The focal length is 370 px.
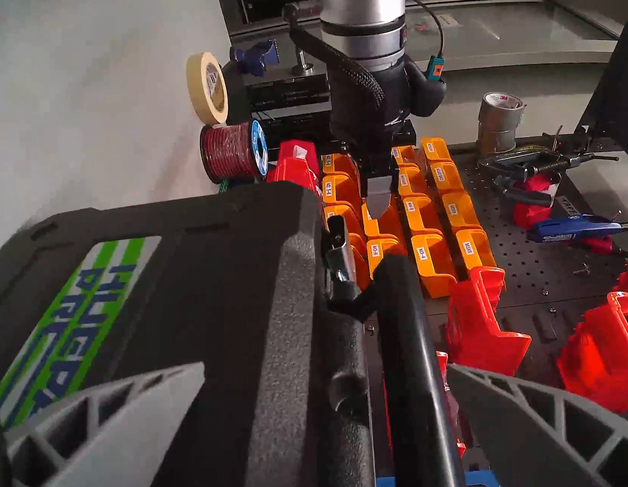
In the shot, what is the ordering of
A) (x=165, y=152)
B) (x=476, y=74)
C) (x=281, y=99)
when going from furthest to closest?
(x=476, y=74) > (x=281, y=99) > (x=165, y=152)

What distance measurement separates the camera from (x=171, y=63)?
1.662 ft

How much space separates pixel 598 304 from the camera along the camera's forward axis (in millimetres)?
545

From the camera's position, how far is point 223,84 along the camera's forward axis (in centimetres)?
65.9

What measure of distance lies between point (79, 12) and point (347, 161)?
23.40 inches

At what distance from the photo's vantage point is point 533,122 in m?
1.122

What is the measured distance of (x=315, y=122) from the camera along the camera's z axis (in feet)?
2.721

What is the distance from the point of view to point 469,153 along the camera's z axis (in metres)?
0.888

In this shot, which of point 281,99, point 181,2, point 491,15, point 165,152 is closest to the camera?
point 165,152

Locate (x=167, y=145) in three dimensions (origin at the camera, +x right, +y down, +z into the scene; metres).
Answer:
(-0.192, -0.130, 0.479)

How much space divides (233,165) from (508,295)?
50.7 cm

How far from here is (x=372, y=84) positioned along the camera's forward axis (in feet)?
0.940

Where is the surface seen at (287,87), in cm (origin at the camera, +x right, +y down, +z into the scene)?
(-5.9, -34.9, 82.2)

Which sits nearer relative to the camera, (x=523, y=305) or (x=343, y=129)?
(x=343, y=129)

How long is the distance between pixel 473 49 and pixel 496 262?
1006 millimetres

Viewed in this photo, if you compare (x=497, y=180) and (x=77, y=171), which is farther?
(x=497, y=180)

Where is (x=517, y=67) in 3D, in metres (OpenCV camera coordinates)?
(0.751, -0.662, 1.277)

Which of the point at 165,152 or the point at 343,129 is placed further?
the point at 165,152

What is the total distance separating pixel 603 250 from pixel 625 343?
0.726 feet

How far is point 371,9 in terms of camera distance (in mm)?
283

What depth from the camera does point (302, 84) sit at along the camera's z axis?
2.672 feet

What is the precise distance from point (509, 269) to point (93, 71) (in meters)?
0.671

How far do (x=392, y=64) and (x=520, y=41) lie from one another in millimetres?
1365
